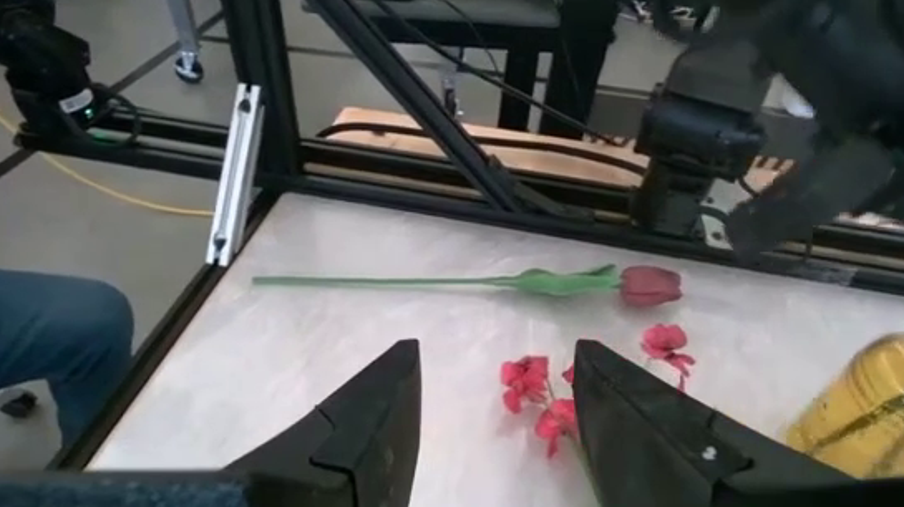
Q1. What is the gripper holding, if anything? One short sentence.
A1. The gripper isn't holding anything.

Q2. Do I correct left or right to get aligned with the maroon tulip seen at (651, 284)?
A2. Right

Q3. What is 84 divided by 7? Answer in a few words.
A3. It is twelve.

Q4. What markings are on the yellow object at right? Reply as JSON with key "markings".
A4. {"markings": "dark mottled patches"}

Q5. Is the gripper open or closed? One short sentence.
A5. The gripper is open.

